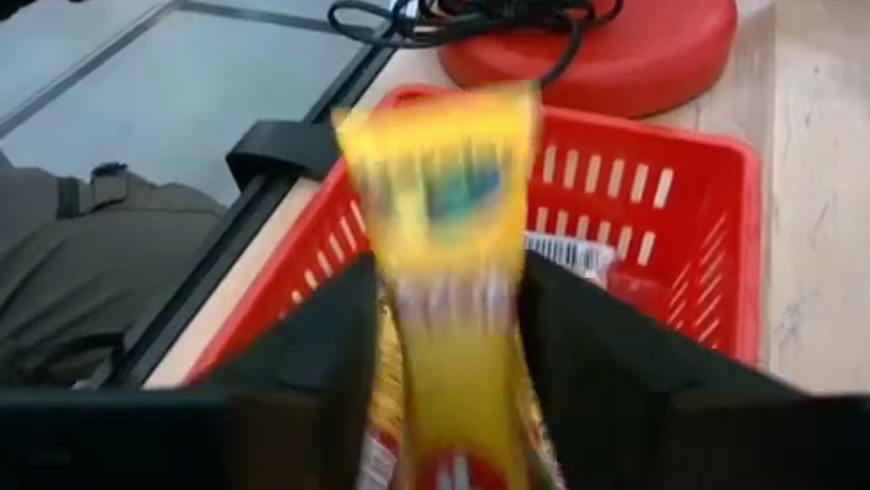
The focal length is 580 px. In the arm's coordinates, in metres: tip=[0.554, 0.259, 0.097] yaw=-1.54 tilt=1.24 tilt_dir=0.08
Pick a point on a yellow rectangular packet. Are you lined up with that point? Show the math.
Yellow rectangular packet: at (453, 278)
Going straight down, the gripper lands at: (446, 273)
Error right in the image ≈ 0.002 m
Error up in the image ≈ -0.011 m
Image right, in the arm's axes = (cos(yaw), sin(yaw)) = (cos(-1.54), sin(-1.54)) = (0.031, -1.000)
Image up, in the arm's axes = (-sin(yaw), cos(yaw)) = (1.000, 0.031)
Move = error right × image right + error up × image up = 0.002 × (0.031, -1.000) + (-0.011) × (1.000, 0.031) = (-0.011, -0.002) m
Goal = tip + move = (0.554, 0.259) + (-0.011, -0.002) = (0.543, 0.257) m
Length of the move = √((-0.011)² + (-0.002)²) = 0.011 m
Lined up (within 0.02 m)? 0.011 < 0.02, so yes
